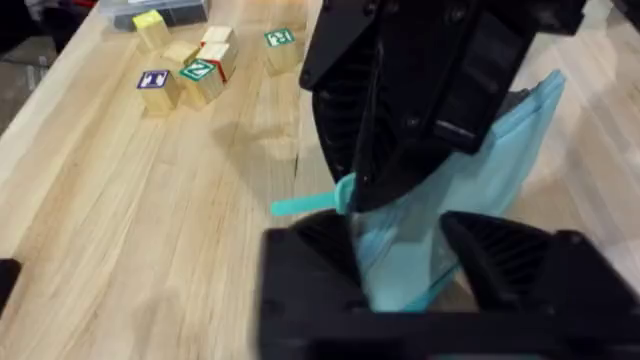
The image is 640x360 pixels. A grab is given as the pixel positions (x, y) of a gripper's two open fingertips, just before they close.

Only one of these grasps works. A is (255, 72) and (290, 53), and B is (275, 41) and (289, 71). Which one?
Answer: B

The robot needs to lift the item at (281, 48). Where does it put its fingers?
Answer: [[259, 62], [304, 49]]

